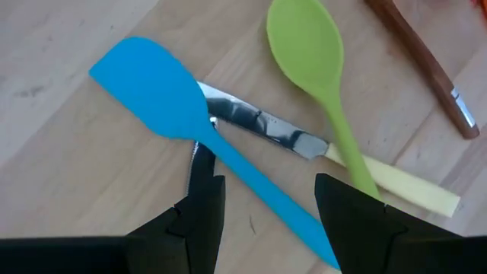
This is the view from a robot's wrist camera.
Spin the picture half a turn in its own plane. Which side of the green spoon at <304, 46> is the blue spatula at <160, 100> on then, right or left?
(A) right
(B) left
A
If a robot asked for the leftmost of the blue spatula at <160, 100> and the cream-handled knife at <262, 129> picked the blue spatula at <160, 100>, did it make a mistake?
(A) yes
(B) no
B
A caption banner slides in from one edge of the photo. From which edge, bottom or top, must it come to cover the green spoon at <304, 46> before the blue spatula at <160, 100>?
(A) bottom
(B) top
B
